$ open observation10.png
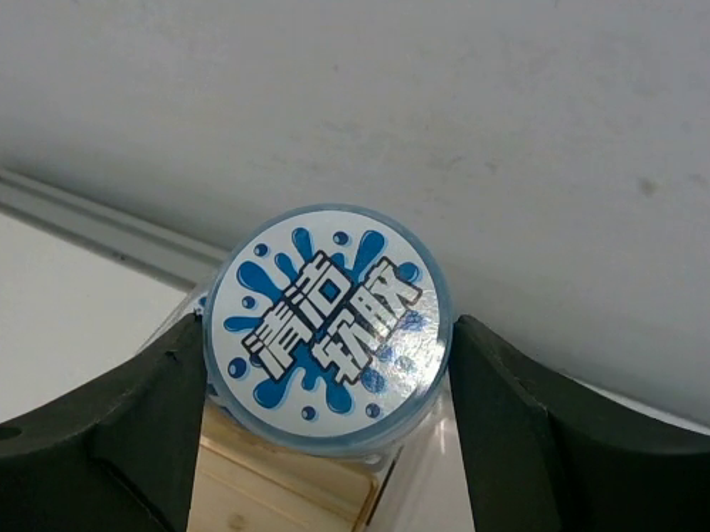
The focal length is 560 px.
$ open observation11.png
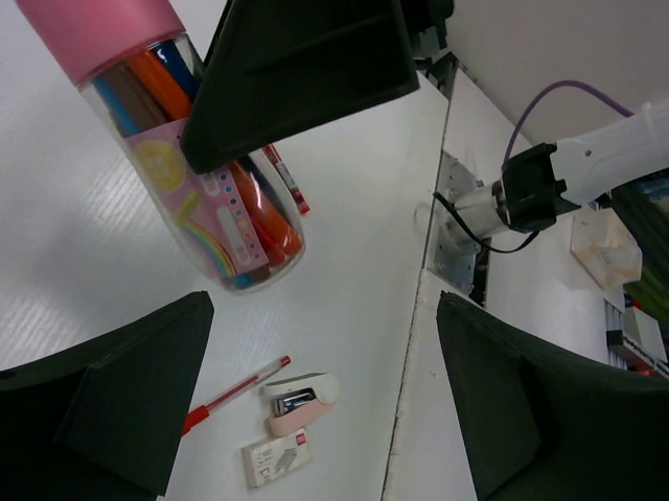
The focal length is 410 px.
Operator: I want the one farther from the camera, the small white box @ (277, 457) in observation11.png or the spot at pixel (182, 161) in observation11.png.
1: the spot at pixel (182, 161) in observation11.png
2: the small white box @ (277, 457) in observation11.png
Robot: 2
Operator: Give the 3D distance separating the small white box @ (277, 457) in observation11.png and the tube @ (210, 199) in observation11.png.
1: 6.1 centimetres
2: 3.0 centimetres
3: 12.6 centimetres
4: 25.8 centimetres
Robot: 4
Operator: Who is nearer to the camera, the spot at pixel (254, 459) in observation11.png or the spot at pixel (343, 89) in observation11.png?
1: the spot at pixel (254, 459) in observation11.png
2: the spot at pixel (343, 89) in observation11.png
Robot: 2
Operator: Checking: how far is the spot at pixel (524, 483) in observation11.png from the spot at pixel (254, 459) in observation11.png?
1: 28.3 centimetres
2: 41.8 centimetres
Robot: 1
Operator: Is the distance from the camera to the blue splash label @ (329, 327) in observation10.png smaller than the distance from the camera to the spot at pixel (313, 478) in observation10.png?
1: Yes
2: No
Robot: 1
